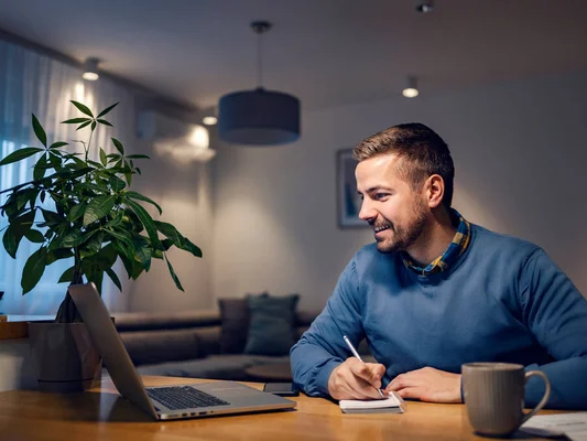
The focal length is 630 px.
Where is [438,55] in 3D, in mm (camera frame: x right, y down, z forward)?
(1049, -1188, 4527)

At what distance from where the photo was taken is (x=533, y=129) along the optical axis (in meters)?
5.02

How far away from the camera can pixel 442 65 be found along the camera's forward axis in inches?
186

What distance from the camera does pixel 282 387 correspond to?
4.45 feet

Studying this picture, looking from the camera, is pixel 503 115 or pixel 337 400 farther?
pixel 503 115

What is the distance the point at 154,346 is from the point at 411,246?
330 cm

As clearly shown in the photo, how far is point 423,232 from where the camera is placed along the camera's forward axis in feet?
5.28

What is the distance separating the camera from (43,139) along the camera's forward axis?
1498 millimetres

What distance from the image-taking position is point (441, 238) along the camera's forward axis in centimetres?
162

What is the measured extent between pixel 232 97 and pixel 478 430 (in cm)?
327

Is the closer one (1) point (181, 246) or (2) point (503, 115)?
(1) point (181, 246)

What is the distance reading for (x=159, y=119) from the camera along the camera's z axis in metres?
5.31

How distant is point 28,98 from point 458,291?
148 inches

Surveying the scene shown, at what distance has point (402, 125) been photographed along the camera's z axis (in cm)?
162

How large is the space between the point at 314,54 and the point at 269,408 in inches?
147

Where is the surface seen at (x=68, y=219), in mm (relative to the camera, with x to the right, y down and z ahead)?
(-489, -1, 1382)

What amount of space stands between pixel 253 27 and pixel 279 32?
20 cm

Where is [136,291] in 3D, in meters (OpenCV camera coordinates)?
(-1.31, 0.59, 5.25)

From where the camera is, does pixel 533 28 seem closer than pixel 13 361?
No

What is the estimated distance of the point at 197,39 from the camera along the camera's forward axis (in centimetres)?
426

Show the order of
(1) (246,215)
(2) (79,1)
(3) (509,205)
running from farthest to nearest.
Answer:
(1) (246,215)
(3) (509,205)
(2) (79,1)

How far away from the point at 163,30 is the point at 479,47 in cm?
216

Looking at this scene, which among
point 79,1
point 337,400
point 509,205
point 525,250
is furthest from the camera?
point 509,205
